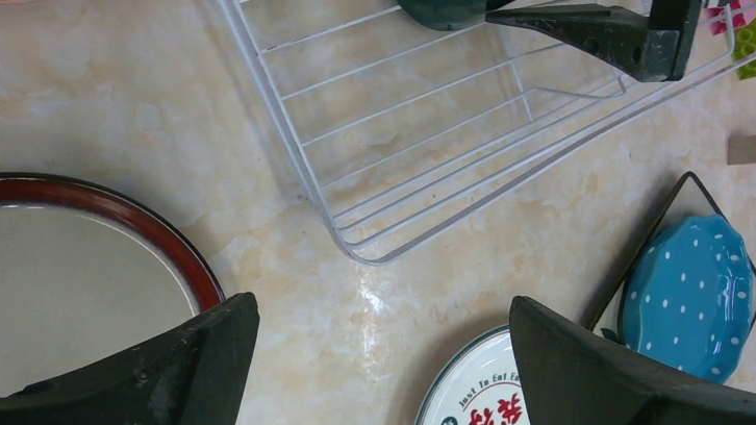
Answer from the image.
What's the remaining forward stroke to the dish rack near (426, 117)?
220 millimeters.
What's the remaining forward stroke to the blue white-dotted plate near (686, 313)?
164 millimeters.
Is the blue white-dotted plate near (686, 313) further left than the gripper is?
No.
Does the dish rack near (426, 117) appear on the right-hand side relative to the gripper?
Yes.
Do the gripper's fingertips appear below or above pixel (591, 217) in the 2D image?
Below.
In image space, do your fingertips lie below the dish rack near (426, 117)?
Yes.
